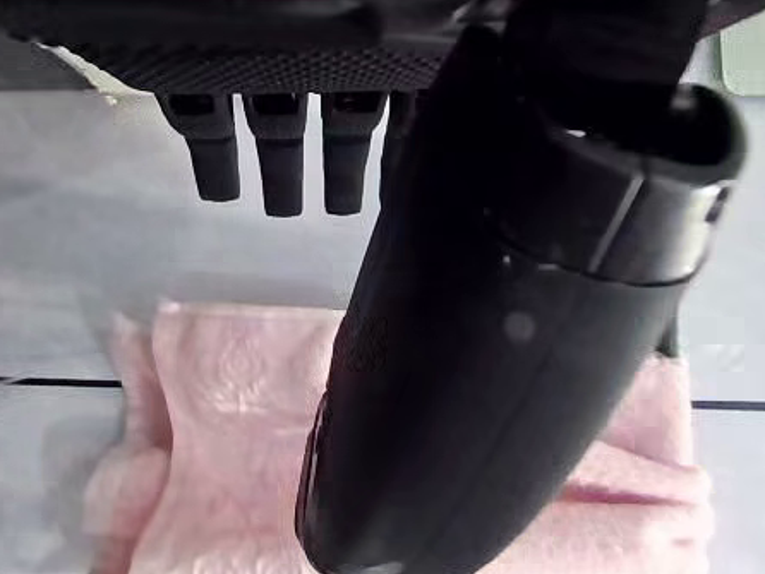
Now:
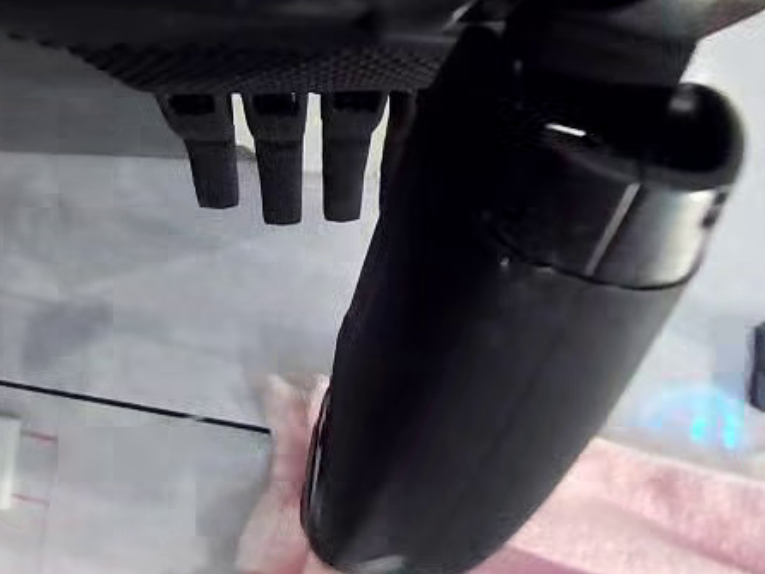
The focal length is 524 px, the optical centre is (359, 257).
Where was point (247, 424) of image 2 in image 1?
[96, 379]
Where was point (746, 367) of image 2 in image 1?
hidden
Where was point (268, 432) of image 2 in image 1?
[120, 385]
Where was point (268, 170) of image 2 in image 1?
on the gripper
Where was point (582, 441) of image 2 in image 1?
on the gripper
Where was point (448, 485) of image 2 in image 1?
on the gripper
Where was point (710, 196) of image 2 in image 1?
on the gripper
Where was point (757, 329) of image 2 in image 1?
hidden
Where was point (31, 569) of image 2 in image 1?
out of view
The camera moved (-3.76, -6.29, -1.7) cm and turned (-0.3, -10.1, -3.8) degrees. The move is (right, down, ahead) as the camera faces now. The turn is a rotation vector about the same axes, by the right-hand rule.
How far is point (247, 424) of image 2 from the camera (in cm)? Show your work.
Same point in image 1: (96, 379)
Lens distortion: small
Without the rotation = (96, 379) rotated by (0.3, 10.1, 3.8) degrees = (197, 354)
Parallax in y = 354 - 424 = -70 px
Pixels from centre = 354 - 257 = 97 px
Depth = (focal length · move down - pixels from centre · move ahead) / parallax = (524 · (-6.29) - 97 · (-1.7)) / (-70) = (-3295.96 - (-164.9)) / (-70) = -3131.06 / (-70) = 44.7 cm
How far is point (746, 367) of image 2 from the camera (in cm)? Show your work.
Same point in image 1: hidden, so can't triangulate
Depth ≈ 36.1 cm
